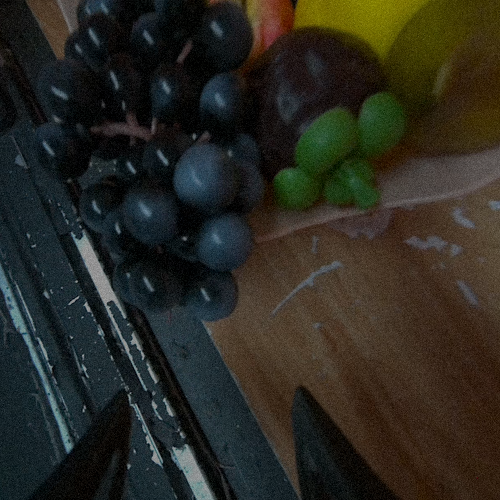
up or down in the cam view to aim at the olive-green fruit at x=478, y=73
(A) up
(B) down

A

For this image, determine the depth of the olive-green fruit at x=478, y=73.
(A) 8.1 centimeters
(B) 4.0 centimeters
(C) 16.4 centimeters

A

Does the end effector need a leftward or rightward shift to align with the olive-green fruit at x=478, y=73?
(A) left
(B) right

B

